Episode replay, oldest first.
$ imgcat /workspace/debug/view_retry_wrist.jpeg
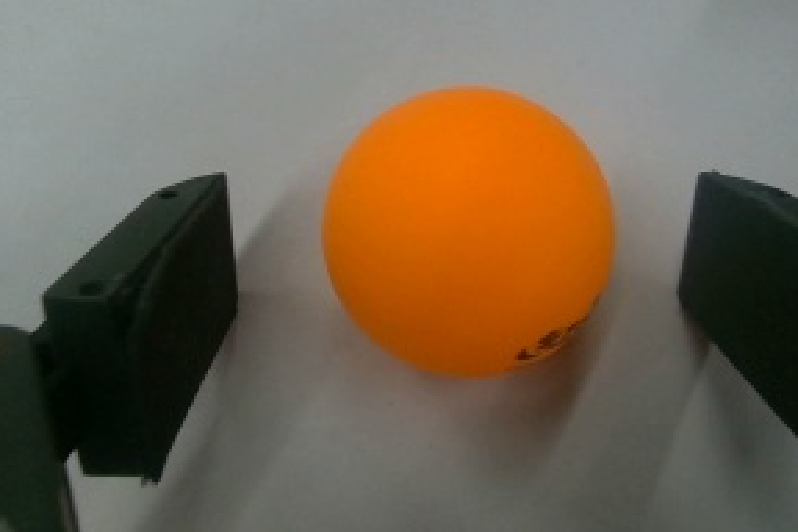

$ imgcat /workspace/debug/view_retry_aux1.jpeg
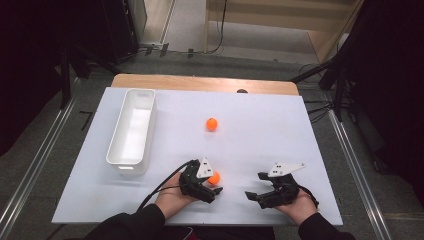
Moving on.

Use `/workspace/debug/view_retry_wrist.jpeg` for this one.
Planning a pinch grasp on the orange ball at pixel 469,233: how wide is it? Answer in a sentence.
My estimate is 3.7cm.
